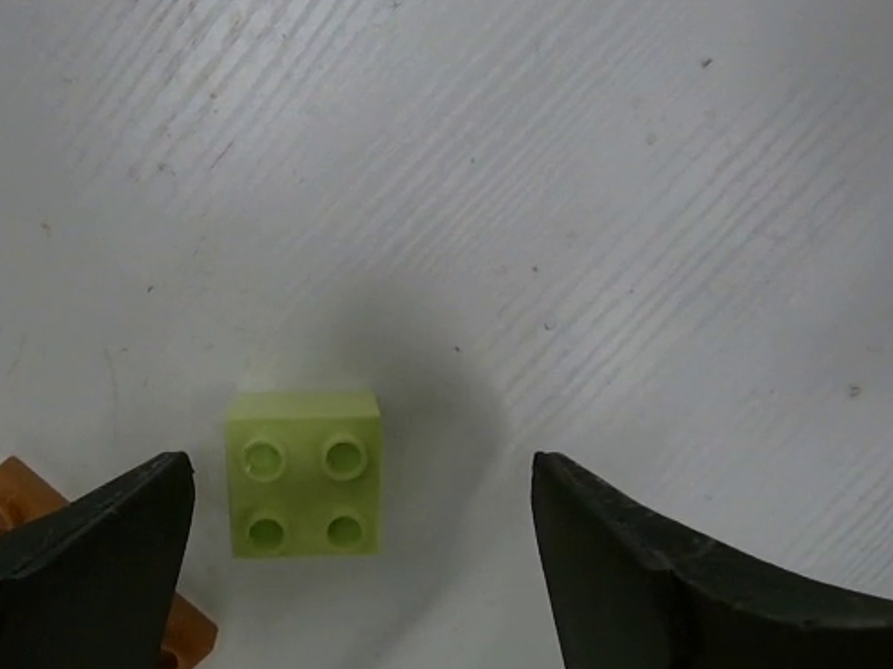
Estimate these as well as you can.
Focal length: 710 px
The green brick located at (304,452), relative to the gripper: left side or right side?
Left.

